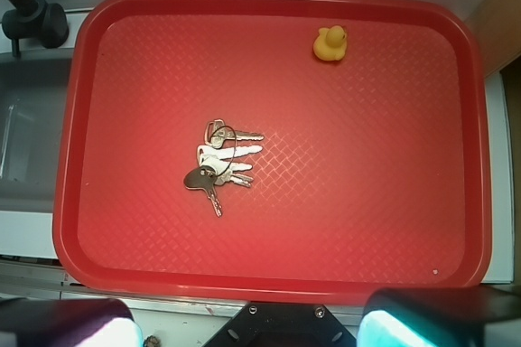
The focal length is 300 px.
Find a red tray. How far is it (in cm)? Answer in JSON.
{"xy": [102, 250], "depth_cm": 28.6}
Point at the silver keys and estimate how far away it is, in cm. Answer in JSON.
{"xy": [219, 165], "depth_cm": 28.7}
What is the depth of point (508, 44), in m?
0.25
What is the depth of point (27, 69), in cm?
32.5
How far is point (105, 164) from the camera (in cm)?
29.5
